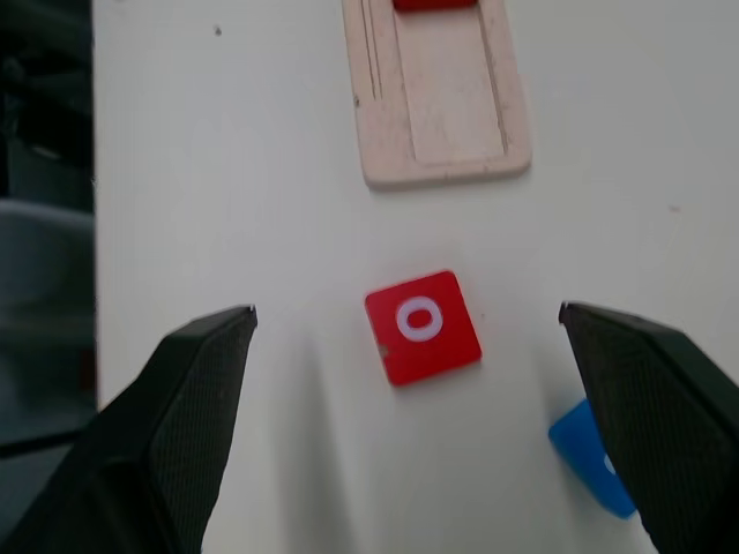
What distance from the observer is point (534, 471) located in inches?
5.55

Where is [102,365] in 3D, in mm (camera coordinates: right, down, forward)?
(-84, 28, 146)

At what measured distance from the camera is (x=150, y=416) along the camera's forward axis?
0.197ft

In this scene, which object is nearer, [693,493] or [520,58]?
[693,493]

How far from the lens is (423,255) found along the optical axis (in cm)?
15.6

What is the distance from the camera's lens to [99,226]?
155 mm

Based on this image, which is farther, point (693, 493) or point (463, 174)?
point (463, 174)

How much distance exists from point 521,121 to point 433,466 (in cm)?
12.5

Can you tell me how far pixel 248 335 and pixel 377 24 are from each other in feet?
0.438

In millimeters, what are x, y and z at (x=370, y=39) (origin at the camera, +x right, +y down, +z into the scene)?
(3, -90, 170)

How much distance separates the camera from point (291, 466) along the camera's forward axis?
0.142 m

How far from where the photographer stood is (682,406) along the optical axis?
0.212 feet

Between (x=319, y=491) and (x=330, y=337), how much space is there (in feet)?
0.157

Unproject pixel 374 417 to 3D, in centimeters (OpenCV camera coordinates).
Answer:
(0.4, 4.4, 14.4)

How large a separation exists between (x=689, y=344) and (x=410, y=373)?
81 mm

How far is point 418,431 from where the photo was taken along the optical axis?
0.472ft

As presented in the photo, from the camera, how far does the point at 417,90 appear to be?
0.168m

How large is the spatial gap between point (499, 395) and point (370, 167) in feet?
0.290

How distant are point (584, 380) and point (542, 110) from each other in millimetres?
114

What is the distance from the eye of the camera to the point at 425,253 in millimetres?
156

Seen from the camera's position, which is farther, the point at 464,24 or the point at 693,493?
the point at 464,24
